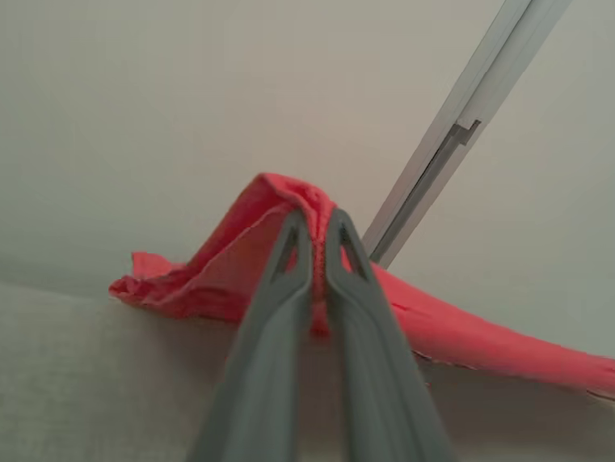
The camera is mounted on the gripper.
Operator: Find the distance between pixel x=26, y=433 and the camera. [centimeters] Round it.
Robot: approximately 17 cm
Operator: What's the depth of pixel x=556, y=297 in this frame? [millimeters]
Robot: approximately 640 mm
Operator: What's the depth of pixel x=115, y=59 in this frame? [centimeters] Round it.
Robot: approximately 38 cm
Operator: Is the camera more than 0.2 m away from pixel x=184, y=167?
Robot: yes
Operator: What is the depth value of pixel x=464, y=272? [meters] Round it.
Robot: approximately 0.59 m
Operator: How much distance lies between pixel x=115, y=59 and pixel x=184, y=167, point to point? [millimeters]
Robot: approximately 127 mm
